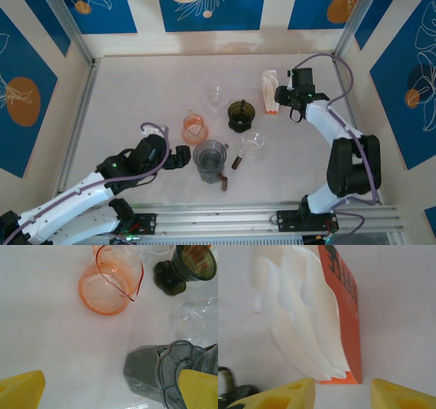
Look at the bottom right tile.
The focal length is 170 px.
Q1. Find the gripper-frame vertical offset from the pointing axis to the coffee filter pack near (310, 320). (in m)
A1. up: 0.012 m

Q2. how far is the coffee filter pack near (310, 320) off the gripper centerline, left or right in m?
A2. left: 0.026 m

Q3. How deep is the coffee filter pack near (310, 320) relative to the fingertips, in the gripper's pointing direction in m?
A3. 0.058 m

